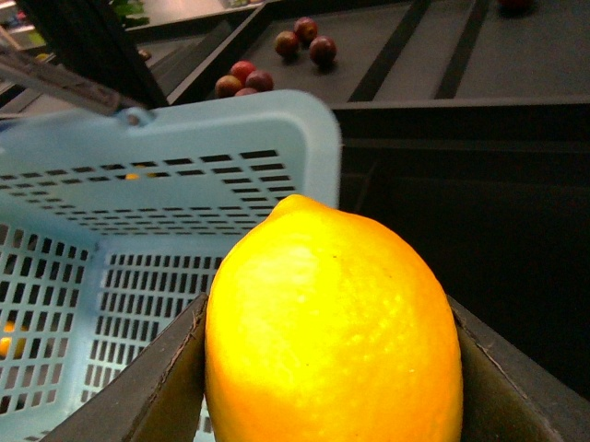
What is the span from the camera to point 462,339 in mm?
79

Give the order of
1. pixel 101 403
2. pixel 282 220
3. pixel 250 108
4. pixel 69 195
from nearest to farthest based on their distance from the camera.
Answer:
pixel 101 403 → pixel 282 220 → pixel 250 108 → pixel 69 195

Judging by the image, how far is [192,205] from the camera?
0.318 metres

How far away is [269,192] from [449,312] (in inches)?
8.05

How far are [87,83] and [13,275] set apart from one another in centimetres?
25.6

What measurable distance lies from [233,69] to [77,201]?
0.660m

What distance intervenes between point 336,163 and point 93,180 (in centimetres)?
21.3

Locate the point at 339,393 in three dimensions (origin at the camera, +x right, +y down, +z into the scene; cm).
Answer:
(0.8, 3.0, 6.4)

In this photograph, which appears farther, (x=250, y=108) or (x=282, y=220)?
(x=250, y=108)

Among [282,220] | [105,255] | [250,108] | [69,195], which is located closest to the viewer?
[282,220]

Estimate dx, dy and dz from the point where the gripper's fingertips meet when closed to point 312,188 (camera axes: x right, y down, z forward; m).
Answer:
(0.001, -0.040, 0.075)

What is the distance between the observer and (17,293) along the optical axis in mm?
371

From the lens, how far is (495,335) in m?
0.077

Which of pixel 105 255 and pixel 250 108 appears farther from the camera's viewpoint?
pixel 105 255

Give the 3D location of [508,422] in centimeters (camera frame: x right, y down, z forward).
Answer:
(4.0, 3.7, 6.8)

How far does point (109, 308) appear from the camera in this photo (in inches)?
16.85

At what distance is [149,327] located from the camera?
1.310 feet

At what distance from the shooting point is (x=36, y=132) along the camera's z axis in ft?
0.784

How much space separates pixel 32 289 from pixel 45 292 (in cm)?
1.2

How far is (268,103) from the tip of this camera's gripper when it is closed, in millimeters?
137

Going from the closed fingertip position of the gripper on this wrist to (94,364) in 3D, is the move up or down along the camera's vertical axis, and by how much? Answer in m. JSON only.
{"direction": "down", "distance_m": 0.131}

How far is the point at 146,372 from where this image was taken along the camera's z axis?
6.8 centimetres

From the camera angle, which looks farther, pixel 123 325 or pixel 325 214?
pixel 123 325

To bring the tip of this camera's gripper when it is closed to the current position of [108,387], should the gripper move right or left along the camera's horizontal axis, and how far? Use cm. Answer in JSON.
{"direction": "left", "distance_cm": 4.1}

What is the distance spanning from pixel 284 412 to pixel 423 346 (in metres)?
0.029

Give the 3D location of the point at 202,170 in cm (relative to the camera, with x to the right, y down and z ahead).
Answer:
(-6.6, -3.9, 26.0)

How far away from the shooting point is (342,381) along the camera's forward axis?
2.55 inches
